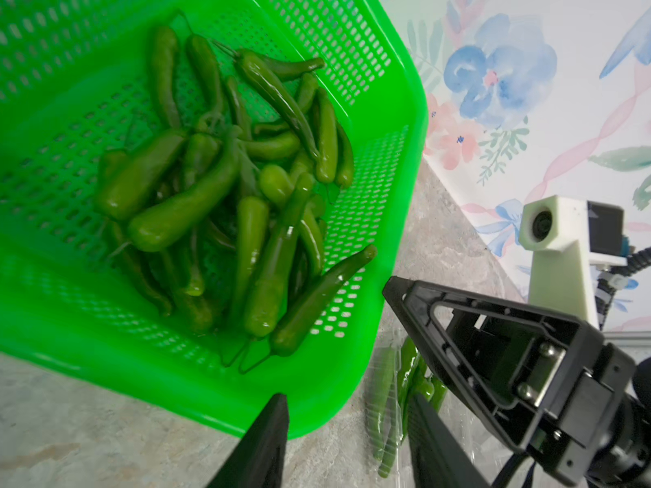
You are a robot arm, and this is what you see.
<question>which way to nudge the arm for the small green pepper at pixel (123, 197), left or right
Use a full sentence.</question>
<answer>In this image, the small green pepper at pixel (123, 197) sits on the gripper's left.</answer>
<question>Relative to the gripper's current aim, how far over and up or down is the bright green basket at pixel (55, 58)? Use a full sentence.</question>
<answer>The horizontal and vertical correction to target the bright green basket is 17 cm to the left and 11 cm up.</answer>
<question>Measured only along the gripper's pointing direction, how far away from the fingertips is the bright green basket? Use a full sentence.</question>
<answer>The bright green basket lies ahead of the gripper tips, along the gripper axis, by 13 cm.</answer>
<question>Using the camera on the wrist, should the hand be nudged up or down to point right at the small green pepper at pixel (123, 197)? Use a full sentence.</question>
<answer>For the fingers to point right at the small green pepper at pixel (123, 197), the wrist-cam view says move up.</answer>
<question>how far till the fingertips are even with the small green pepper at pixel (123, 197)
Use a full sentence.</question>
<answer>The along-axis distance from the fingertips to the small green pepper at pixel (123, 197) works out to 8 cm.</answer>
